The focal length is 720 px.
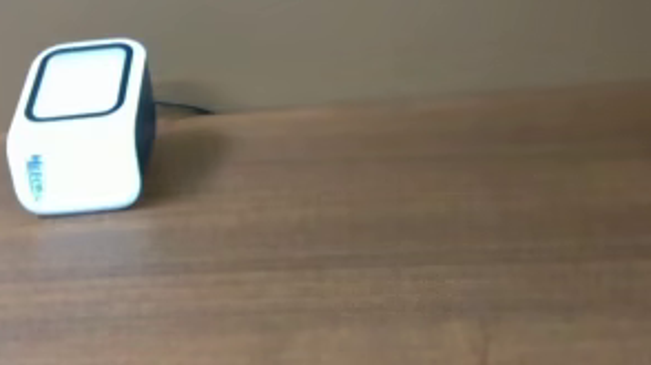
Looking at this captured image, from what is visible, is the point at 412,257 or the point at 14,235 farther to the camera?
the point at 14,235

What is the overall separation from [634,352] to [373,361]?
12.4 cm

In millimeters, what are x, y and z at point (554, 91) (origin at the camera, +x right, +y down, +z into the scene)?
(195, -78, 611)

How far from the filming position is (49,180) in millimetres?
490

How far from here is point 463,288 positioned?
15.73 inches

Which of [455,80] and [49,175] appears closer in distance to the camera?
[49,175]

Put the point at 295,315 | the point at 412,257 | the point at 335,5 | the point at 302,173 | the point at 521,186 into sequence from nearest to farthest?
1. the point at 295,315
2. the point at 412,257
3. the point at 521,186
4. the point at 302,173
5. the point at 335,5

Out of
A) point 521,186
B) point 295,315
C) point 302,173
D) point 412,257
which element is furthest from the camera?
point 302,173

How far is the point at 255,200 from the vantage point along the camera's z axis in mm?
500

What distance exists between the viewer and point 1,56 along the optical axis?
0.613 metres

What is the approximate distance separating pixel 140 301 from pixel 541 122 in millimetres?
334

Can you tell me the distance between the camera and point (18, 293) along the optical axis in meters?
0.431

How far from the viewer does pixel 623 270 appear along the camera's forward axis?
1.312 feet

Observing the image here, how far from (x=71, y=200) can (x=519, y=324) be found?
12.14 inches

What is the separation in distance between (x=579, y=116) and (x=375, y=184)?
0.613ft

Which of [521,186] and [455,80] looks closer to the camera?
[521,186]

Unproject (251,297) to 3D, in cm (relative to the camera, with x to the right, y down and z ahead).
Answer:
(-4.2, 6.4, 40.8)

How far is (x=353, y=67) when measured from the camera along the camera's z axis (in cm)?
61.6

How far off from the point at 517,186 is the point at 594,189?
0.049 metres

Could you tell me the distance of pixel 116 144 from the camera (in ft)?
1.583

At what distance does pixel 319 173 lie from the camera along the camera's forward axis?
52.7 centimetres

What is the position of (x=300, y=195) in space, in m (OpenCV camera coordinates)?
(-0.018, 0.009, 0.501)

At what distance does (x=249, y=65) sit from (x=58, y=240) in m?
0.225
